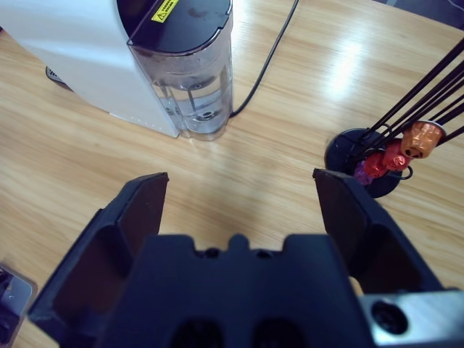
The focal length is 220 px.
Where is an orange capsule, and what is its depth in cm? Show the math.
Position in the image: (423, 137)
Endpoints: (408, 129), (433, 149)
Apparent span = sqrt((433 - 408)^2 + (149 - 129)^2) = 32 px
Physical span: about 2.7 cm
Distance from the camera = focal length * physical span / apparent span = 220 * 2.7 / 32 = 18.6 cm
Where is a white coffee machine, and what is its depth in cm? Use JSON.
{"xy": [147, 61], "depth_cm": 19.3}
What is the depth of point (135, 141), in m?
0.343
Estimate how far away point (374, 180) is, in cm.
31.0
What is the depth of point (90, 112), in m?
0.358
